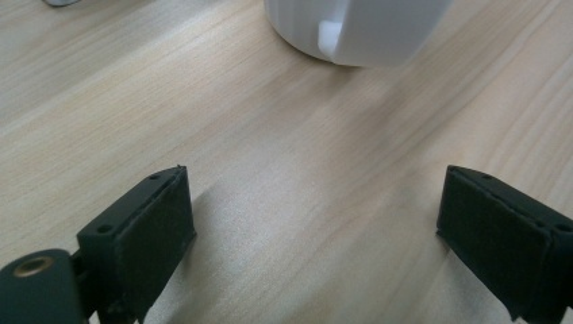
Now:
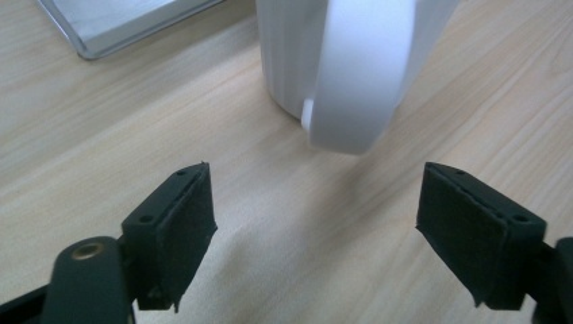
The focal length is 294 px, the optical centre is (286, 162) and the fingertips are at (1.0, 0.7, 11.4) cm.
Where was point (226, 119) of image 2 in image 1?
[225, 62]
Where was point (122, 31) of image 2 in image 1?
out of view
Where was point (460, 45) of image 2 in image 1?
out of view
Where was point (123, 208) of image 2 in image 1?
[107, 168]
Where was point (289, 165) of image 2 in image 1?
[305, 107]
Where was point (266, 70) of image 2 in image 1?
[271, 6]
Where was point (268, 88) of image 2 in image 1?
[273, 25]
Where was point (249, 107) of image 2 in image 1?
[251, 47]
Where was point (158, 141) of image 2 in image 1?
[145, 90]
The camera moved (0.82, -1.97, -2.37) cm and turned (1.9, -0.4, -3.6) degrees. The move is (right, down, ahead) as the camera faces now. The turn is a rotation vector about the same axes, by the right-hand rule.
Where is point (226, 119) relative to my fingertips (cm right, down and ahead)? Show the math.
Same point in image 1: (225, 62)
Lens distortion: small
Corrected for the turn = (225, 62) rotated by (-1.9, 0.4, 3.6) degrees = (234, 69)
Parallax in y = 69 - 119 = -50 px
Pixels from centre = 69 - 162 = -93 px
Depth = (focal length · move down - pixels from centre · move ahead) / parallax = (294 · (-1.97) - (-93) · (-2.37)) / (-50) = (-579.18 - 220.41) / (-50) = -799.59 / (-50) = 16.0 cm
Right of the camera = (x - centre x) · depth / focal length = (226 - 286) · 16.0 / 294 = -3.3 cm
Down from the camera = (y - centre y) · depth / focal length = (119 - 162) · 16.0 / 294 = -2.3 cm
From the fingertips = (right, down, depth) - fingertips = (-3.3, -2.3, 16.0) - (1.0, 0.7, 11.4) = (-4.3, -3.0, 4.6) cm
Between the fingers? no
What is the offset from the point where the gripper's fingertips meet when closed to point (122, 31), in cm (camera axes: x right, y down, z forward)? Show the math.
Same point in image 1: out of view, so can't triangulate
Estimated depth ≈ 17.2 cm
Right of the camera = (x - centre x) · depth / focal length = (122 - 286) · 17.2 / 294 = -9.6 cm
Down from the camera = (y - centre y) · depth / focal length = (31 - 162) · 17.2 / 294 = -7.7 cm
From the fingertips = (right, down, depth) - fingertips = (-9.6, -7.7, 17.2) - (1.0, 0.7, 11.4) = (-10.6, -8.4, 5.8) cm
Between the fingers? no
